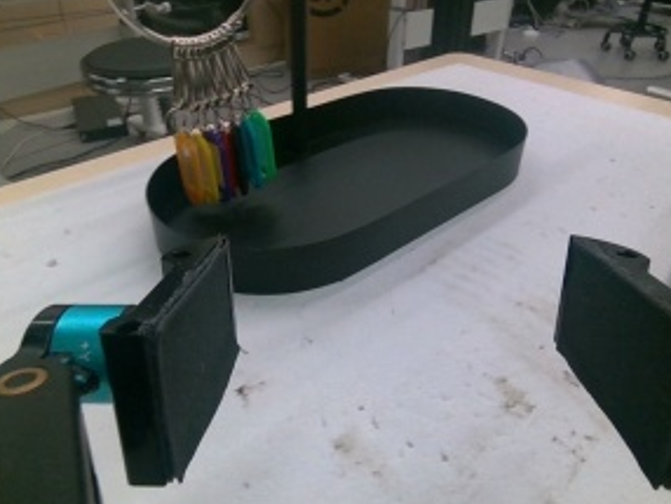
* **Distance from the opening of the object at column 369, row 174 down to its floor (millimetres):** 28
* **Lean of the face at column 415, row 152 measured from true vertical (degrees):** 89
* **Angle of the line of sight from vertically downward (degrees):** 55
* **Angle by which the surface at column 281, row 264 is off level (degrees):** 89
